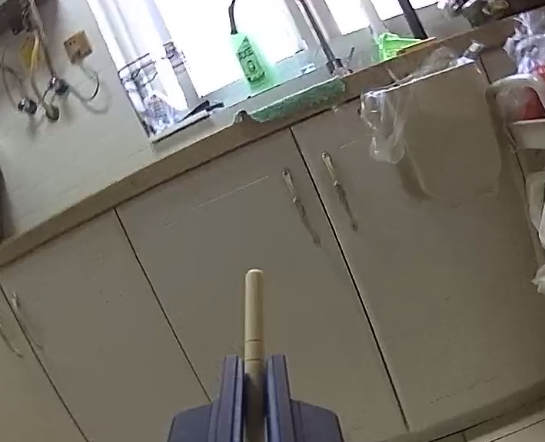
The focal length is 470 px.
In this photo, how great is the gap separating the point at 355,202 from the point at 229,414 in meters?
0.750

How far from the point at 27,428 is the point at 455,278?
1102 mm

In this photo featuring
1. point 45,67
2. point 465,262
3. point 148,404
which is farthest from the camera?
point 45,67

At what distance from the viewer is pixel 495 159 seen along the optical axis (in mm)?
674

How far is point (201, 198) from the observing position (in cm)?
87.0

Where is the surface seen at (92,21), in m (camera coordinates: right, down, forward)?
(-0.579, -0.663, 1.375)

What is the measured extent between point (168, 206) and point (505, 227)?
62.3 cm

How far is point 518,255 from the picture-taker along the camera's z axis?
78.7 cm

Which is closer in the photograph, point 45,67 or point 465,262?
point 465,262

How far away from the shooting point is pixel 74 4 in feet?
4.495

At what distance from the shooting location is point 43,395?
3.313ft

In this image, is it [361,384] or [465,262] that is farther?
[361,384]

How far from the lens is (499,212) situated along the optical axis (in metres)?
0.775

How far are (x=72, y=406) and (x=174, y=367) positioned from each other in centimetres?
31.1

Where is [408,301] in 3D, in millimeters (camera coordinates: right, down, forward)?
(254, 146, 847)

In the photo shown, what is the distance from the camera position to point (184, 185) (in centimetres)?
87.0

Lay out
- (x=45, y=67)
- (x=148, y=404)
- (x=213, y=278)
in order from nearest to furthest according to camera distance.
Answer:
(x=213, y=278) → (x=148, y=404) → (x=45, y=67)

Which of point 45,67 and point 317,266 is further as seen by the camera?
point 45,67

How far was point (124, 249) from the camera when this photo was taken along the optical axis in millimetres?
910

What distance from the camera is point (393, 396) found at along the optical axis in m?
0.899

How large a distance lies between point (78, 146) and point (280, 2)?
79.6 cm

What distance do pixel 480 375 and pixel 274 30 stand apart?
1.139 meters

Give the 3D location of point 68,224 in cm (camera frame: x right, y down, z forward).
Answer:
(-41.8, 0.2, 91.3)
